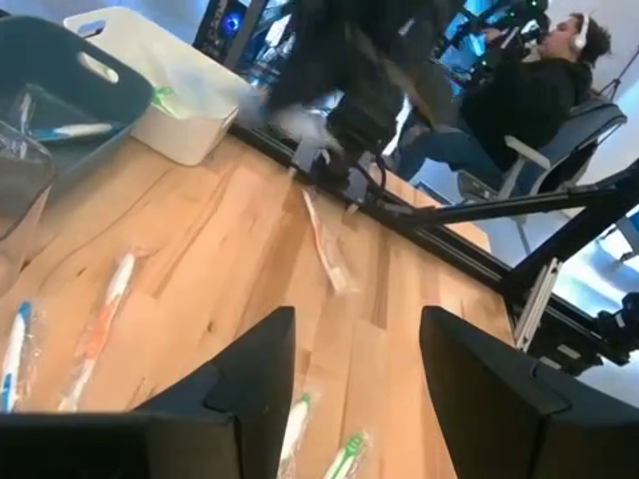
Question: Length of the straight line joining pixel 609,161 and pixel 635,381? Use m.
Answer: 2.17 m

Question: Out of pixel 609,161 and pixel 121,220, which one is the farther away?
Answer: pixel 609,161

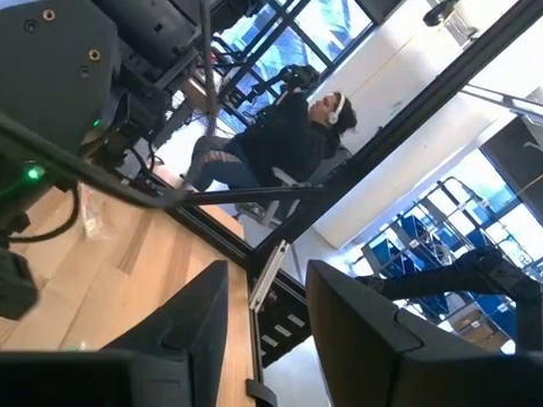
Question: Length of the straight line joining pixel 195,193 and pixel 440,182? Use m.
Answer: 4.80 m

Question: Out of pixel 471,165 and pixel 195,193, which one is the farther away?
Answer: pixel 471,165

